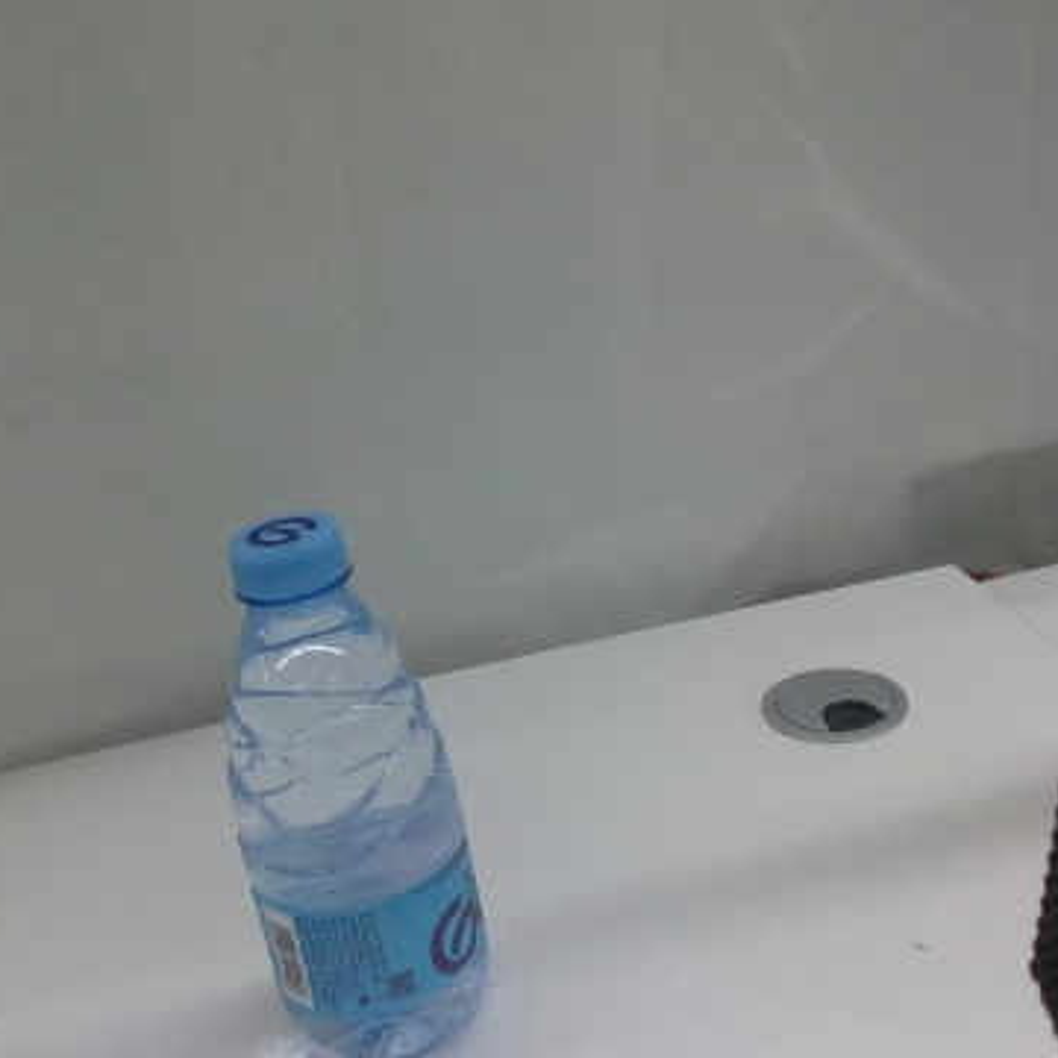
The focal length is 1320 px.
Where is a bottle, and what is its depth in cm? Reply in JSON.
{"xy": [345, 794], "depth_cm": 37.2}
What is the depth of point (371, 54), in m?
0.55
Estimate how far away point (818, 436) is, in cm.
67.5
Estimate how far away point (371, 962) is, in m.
0.38
